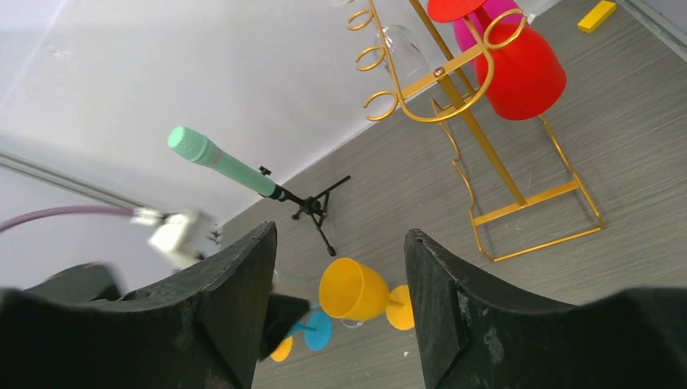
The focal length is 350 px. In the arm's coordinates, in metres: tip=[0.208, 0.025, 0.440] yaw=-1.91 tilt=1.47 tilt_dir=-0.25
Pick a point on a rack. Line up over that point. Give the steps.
Rack: pixel (497, 166)
Where the gripper would land: (570, 352)
Offset right in the picture ≈ 0.012 m (measured in the arm's xy plane; from this camera angle, the point appears left of the landing spot)
Offset up in the picture ≈ 0.183 m
Picture right, in the arm's axes = (cos(yaw), sin(yaw)) = (cos(-1.91), sin(-1.91)) = (-0.333, -0.943)
Picture up, in the arm's axes = (-sin(yaw), cos(yaw)) = (0.943, -0.333)
Move = offset right · picture right + offset up · picture up = 0.012 · (-0.333, -0.943) + 0.183 · (0.943, -0.333) = (0.169, -0.072) m
New position = tip + move = (0.208, 0.025) + (0.169, -0.072) = (0.377, -0.047) m
Distance to move = √(0.169² + (-0.072)²) = 0.184 m
Already lined up (within 0.02 m)? 0.184 ≥ 0.02, so no
